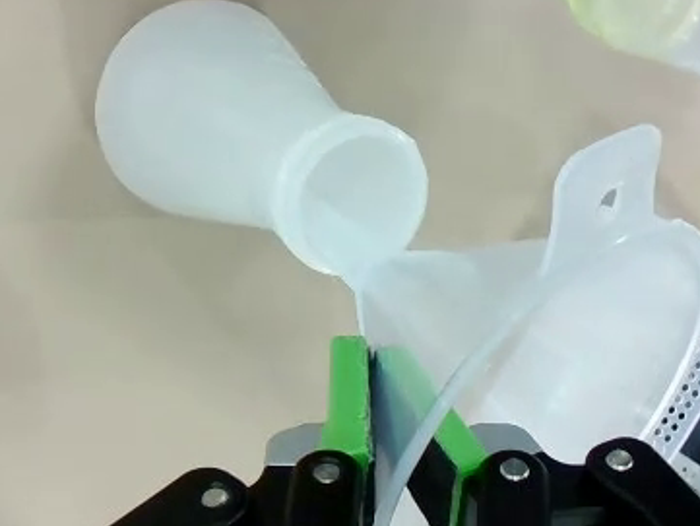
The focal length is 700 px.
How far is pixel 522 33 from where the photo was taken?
0.416 m

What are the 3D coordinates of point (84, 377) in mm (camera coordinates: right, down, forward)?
(-142, 63, 358)

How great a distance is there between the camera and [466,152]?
0.427 m

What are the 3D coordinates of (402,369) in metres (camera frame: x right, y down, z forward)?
(0.010, 0.020, 0.131)

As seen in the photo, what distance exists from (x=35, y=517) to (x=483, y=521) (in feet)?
1.193

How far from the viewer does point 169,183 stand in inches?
10.59

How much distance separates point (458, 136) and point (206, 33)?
19.4 cm

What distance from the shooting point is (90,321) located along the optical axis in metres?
0.348

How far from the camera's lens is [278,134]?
0.646ft

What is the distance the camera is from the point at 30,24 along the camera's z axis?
0.281 meters

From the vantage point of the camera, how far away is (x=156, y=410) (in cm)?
38.6

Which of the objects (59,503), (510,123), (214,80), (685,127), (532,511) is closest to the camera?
(532,511)

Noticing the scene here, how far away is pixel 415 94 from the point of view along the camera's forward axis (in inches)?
15.50

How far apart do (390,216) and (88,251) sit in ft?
0.620

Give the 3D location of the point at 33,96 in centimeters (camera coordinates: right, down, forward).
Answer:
(-14.5, -7.4, 29.4)

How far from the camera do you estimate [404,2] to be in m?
0.368

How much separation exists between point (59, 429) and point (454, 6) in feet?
1.074

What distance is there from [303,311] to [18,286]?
0.163 metres

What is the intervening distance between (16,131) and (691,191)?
0.530 m

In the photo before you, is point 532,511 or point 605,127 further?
point 605,127

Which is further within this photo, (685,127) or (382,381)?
(685,127)

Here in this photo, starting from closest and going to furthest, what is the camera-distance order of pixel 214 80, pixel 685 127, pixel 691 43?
pixel 691 43, pixel 214 80, pixel 685 127

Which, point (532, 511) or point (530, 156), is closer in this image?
point (532, 511)
